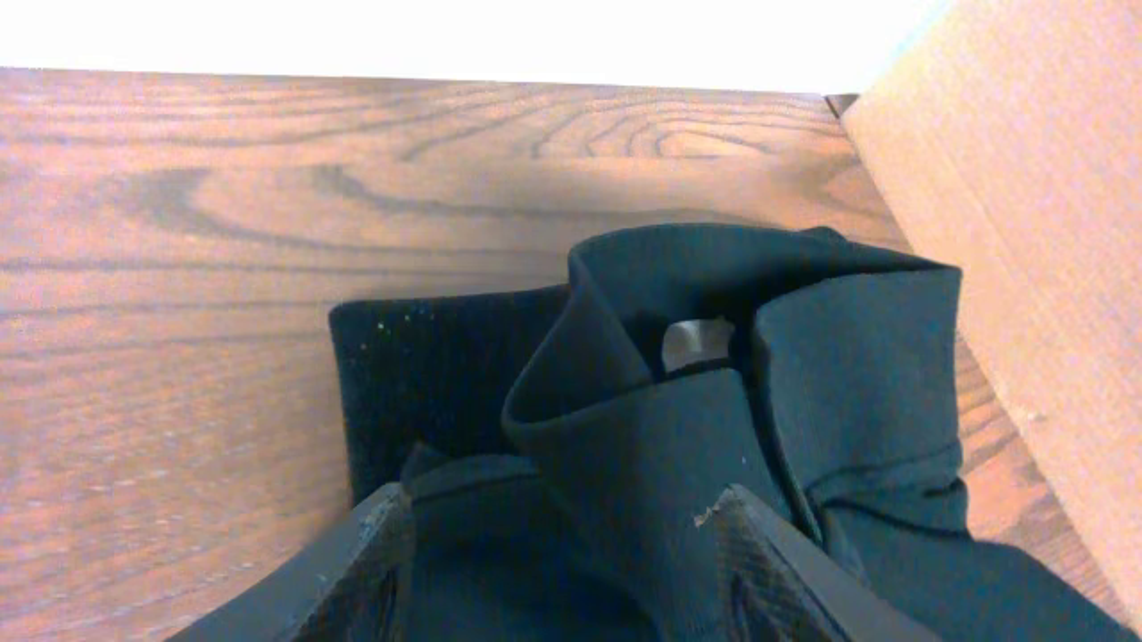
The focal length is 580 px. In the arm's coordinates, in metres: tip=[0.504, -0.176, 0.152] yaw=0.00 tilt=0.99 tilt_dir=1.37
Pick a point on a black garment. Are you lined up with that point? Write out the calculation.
Black garment: at (564, 453)
Spot straight below the gripper: (497, 572)
Gap right in the picture ≈ 0.008 m
Gap up in the picture ≈ 0.022 m
Picture right, in the arm's axes = (cos(yaw), sin(yaw)) = (cos(0.00), sin(0.00)) = (1.000, 0.000)
Picture up, in the arm's axes = (-sin(yaw), cos(yaw)) = (0.000, 1.000)
Move = gap right × picture right + gap up × picture up = 0.008 × (1.000, 0.000) + 0.022 × (0.000, 1.000) = (0.008, 0.022) m
New position = tip + move = (0.504, -0.176) + (0.008, 0.022) = (0.512, -0.154) m
Length of the move = √(0.008² + 0.022²) = 0.023 m
Lined up (within 0.02 m)? 0.023 ≥ 0.02, so no
